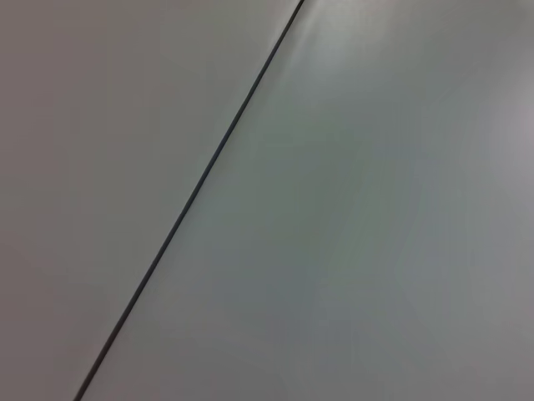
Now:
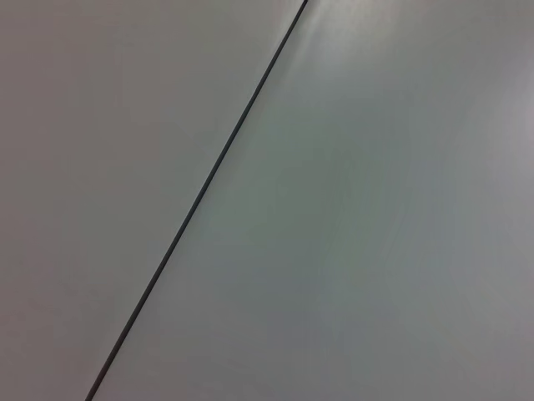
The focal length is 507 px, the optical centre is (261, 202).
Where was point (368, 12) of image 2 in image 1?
[365, 14]
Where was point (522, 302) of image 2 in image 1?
[519, 308]
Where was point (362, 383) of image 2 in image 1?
[356, 390]
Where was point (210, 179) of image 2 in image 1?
[203, 180]
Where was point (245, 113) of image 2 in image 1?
[240, 113]
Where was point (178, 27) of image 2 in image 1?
[172, 25]
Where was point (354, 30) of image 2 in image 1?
[350, 31]
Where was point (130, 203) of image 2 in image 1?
[120, 203]
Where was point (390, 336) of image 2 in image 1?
[385, 341]
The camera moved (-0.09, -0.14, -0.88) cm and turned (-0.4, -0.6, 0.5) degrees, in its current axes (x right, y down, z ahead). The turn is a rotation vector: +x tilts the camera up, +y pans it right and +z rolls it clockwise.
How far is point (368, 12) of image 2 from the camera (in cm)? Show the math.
Same point in image 1: (365, 14)
Lens distortion: small
With the camera's turn undone = (365, 14) rotated by (0.4, 0.6, -0.5) degrees = (369, 9)
Shift in y = 9 - 12 = -3 px, too small to triangulate
Depth: about 60.7 cm
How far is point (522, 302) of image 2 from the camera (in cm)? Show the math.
Same point in image 1: (519, 308)
Lens distortion: small
With the camera's turn undone = (519, 308) rotated by (0.4, 0.6, -0.5) degrees = (526, 303)
Shift in x = 526 - 522 = 4 px, too small to triangulate
Depth: about 51.5 cm
